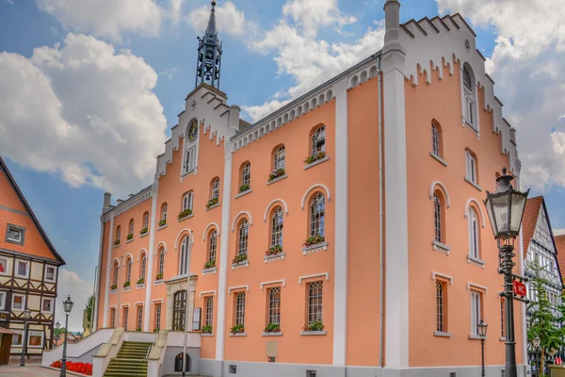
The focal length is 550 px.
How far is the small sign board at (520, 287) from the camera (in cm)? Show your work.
Opposite edges: (519, 280), (519, 297)
Real size: about 28.9 cm
Size in pixels = 297 - 280 = 17 px
Distance = focal length * real size / size in pixels = 550 * 28.9 / 17 = 935.0 cm
